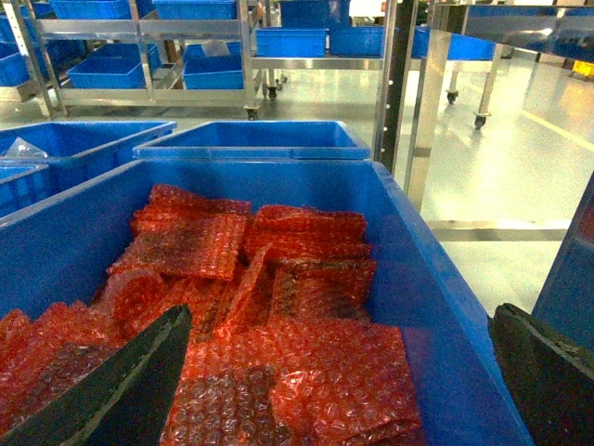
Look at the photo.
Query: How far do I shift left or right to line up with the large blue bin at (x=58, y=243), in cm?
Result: left by 24.2 cm
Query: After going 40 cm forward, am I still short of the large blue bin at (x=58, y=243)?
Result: no
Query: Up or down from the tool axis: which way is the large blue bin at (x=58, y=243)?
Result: down
